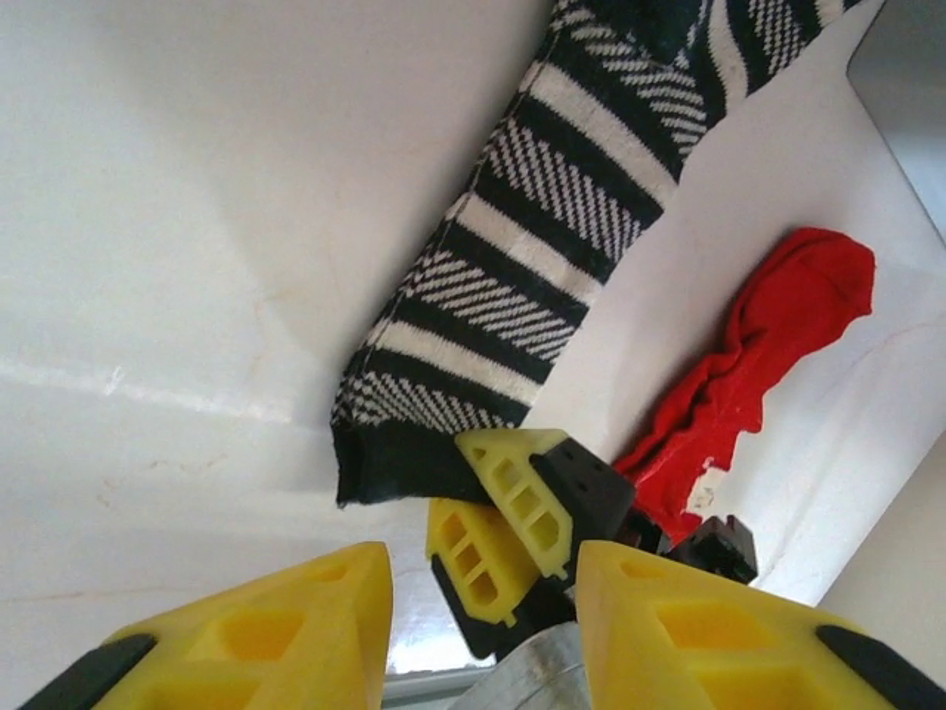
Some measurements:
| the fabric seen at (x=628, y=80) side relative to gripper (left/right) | Right |
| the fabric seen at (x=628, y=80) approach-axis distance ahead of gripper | 5.2 in |
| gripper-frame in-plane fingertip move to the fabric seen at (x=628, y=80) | 1.8 in right, 2.8 in up |
